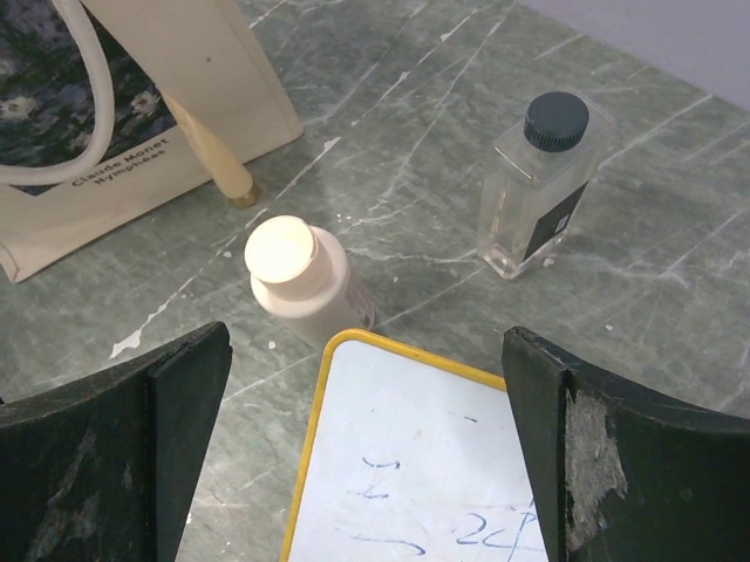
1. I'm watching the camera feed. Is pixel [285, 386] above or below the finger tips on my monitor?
below
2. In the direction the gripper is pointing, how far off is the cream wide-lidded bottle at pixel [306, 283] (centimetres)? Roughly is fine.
10 centimetres
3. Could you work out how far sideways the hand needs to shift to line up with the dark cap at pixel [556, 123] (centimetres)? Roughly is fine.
right 10 centimetres
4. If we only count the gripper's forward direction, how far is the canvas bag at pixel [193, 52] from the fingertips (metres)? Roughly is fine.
0.32 metres
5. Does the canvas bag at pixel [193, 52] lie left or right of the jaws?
left
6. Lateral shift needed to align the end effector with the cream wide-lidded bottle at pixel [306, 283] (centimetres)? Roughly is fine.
left 5 centimetres
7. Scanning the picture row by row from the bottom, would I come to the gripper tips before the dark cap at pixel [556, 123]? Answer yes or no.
yes
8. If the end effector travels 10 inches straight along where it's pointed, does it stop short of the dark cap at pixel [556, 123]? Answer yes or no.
no
